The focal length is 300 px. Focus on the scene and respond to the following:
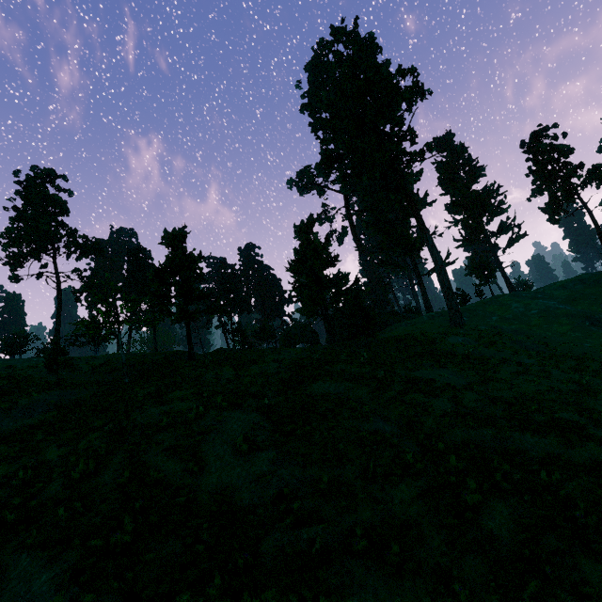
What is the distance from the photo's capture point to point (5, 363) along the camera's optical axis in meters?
29.3

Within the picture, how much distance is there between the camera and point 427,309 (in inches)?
2344

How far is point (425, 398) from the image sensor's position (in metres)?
14.5

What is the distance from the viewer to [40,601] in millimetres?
5855

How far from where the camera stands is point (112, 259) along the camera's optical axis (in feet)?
233

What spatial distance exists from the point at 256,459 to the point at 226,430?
2275 mm

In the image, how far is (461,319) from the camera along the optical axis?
35844 mm

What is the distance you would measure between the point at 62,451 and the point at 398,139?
169ft

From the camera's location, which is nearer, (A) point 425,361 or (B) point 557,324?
(A) point 425,361

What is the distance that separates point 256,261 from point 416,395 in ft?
193

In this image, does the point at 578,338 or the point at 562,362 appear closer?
the point at 562,362

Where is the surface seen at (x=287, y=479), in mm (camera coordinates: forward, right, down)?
(8938, -405, 5293)

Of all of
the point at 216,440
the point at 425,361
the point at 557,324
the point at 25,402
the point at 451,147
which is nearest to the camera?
the point at 216,440

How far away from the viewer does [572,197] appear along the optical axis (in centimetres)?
3866

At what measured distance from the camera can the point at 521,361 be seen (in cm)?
2372

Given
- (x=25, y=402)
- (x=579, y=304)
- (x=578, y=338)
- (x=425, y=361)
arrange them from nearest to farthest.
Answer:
(x=25, y=402)
(x=425, y=361)
(x=578, y=338)
(x=579, y=304)

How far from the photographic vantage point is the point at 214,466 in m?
9.99

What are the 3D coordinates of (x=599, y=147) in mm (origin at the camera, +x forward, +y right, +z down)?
(44656, 44307, -22817)

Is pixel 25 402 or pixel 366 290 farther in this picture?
pixel 366 290

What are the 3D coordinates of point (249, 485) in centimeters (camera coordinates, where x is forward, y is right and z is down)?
(883, -150, 542)

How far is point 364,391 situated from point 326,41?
7442 cm

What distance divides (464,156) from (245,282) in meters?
56.1

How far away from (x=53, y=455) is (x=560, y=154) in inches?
2258
